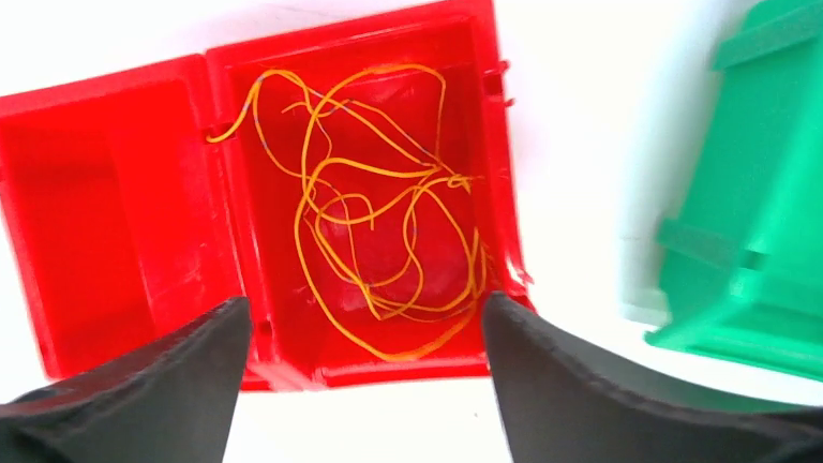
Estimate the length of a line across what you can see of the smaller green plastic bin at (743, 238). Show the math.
True span ≈ 15.4 cm
Edge pixels: (735, 36), (735, 360)
Apparent span = 360 − 36 = 324 px
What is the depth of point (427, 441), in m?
0.29
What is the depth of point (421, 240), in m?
0.27
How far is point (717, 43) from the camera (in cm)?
23.2
